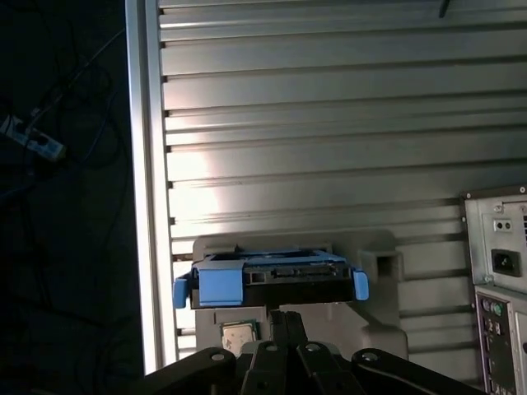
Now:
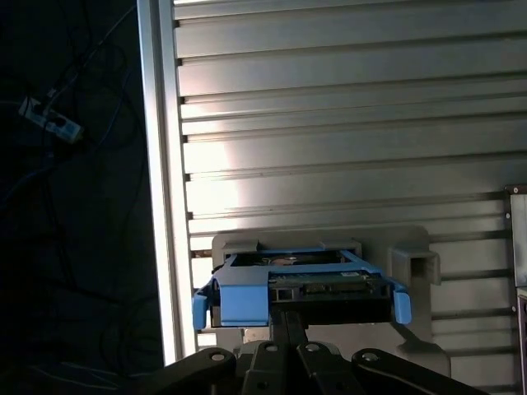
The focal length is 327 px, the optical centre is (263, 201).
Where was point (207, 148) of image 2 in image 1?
[189, 157]
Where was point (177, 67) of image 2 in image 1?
[162, 84]
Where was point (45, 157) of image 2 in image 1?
[25, 175]
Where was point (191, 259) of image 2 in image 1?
[172, 263]
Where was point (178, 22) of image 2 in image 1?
[164, 44]
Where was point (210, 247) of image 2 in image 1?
[191, 250]
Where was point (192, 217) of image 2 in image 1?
[174, 222]
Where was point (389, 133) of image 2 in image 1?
[356, 145]
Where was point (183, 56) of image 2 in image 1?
[168, 74]
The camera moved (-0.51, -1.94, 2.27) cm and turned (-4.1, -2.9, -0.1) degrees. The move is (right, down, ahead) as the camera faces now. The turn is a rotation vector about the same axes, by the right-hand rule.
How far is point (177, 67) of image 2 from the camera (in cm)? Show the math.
In image 1: (162, 84)
Lens distortion: small
Corrected for the turn = (162, 84) rotated by (4.1, 2.9, 0.1) degrees = (177, 59)
Shift in y = 59 − 67 = -8 px, too small to triangulate
Depth by eye ≈ 33.4 cm
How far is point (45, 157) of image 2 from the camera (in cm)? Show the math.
In image 1: (25, 175)
Lens distortion: small
Corrected for the turn = (25, 175) rotated by (4.1, 2.9, 0.1) degrees = (48, 152)
Shift in y = 152 − 157 = -5 px, too small to triangulate
Depth by eye ≈ 115.9 cm
